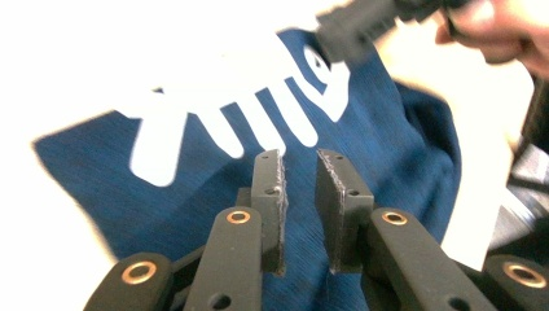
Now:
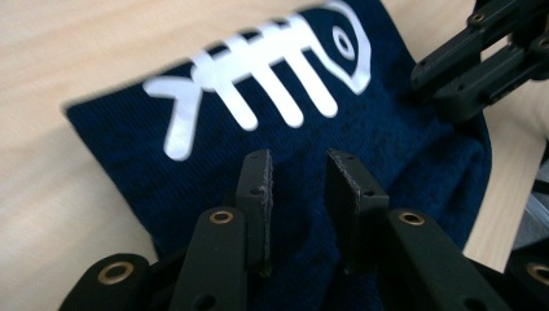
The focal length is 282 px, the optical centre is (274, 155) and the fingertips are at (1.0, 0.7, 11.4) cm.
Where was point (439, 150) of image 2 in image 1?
[410, 168]
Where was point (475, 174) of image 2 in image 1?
[445, 187]
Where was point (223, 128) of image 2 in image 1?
[206, 154]
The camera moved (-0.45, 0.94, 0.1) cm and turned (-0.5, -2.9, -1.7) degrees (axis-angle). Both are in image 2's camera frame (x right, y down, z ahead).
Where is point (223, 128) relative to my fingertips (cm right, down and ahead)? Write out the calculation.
In image 1: (206, 154)
Lens distortion: small
Without the rotation = (206, 154) rotated by (0.5, 2.9, 1.7) degrees = (221, 150)
Parallax in y = 150 − 128 = 22 px
Pixels from centre = 150 − 155 = -5 px
Depth = (focal length × move down − pixels from centre × move ahead) ÷ parallax = (282 × 0.94 − (-5) × 0.1) ÷ 22 = (265.08 − (-0.5)) ÷ 22 = 265.58 ÷ 22 = 12.1 cm
Right of the camera = (x − centre x) × depth ÷ focal length = (223 − 274) × 12.1 ÷ 282 = -2.2 cm
Down from the camera = (y − centre y) × depth ÷ focal length = (128 − 155) × 12.1 ÷ 282 = -1.2 cm
Offset = (right, down, depth) − fingertips = (-2.2, -1.2, 12.1) − (1.0, 0.7, 11.4) = (-3.2, -1.9, 0.7) cm
Is that point where the fingertips would close? maybe
